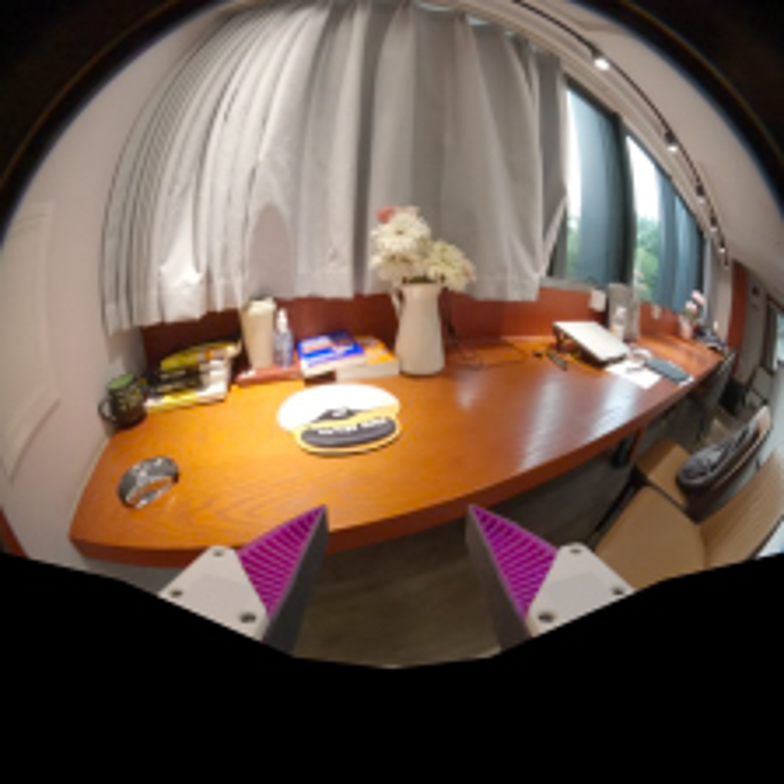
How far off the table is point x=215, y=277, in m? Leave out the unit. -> 0.266
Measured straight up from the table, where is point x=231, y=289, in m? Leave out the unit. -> 0.233
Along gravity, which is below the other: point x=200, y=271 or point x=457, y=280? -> point x=457, y=280
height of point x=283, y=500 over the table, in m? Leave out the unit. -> 0.000
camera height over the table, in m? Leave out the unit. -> 0.299
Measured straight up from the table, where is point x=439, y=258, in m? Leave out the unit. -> 0.279
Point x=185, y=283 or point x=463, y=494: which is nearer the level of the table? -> point x=463, y=494
